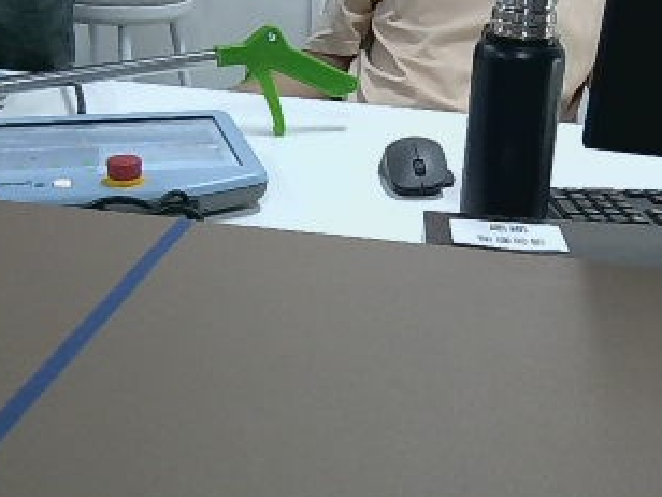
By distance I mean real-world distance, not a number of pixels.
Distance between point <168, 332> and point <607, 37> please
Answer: about 14 in
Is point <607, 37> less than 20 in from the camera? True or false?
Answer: false
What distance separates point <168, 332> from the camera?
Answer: about 18 in
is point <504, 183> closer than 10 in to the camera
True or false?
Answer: false
